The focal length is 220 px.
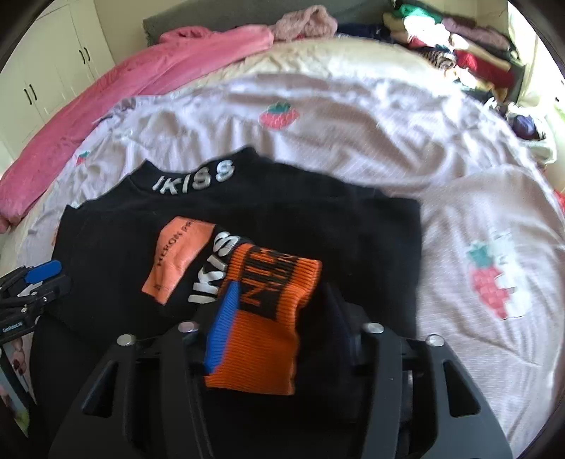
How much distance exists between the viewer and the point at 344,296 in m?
0.11

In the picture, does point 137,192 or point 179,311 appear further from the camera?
point 137,192

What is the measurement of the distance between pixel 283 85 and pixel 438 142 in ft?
0.89

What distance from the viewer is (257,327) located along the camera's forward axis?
107 mm

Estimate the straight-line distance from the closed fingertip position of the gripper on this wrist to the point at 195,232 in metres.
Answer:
0.08

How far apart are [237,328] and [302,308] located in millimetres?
38

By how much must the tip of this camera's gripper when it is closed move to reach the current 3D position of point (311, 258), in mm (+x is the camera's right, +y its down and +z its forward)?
(18, -21, 2)

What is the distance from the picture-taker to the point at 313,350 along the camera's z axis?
0.332 ft

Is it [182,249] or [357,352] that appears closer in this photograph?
[357,352]

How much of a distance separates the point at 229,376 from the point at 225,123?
0.29 m

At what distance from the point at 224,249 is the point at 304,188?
79 millimetres

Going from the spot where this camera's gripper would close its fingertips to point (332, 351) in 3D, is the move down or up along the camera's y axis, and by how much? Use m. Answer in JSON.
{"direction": "down", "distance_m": 0.026}

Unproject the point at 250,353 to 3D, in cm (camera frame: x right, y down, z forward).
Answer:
(-1.6, 6.4, 10.1)

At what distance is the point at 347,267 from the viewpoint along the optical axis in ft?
0.40

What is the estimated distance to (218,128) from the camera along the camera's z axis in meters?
0.26

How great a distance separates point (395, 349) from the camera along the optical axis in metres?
0.06

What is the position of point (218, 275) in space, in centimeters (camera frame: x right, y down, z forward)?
(-3.8, 2.6, 12.7)

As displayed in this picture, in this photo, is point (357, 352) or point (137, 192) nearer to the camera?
point (357, 352)

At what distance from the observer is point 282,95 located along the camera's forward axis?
28.2cm

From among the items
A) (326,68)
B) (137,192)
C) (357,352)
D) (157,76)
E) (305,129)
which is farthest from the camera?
(157,76)

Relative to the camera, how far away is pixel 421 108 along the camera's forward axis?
25.9 cm

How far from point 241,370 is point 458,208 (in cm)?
21.3

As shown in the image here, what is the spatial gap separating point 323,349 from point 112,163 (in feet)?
1.28

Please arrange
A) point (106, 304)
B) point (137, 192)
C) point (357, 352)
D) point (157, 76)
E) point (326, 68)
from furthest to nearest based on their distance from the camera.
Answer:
1. point (157, 76)
2. point (326, 68)
3. point (137, 192)
4. point (106, 304)
5. point (357, 352)

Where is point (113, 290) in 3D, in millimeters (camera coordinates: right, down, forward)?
(-132, 46, 130)

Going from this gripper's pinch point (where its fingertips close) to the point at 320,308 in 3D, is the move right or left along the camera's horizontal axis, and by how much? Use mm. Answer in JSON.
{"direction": "right", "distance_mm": 20}

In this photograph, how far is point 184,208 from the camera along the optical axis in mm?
179
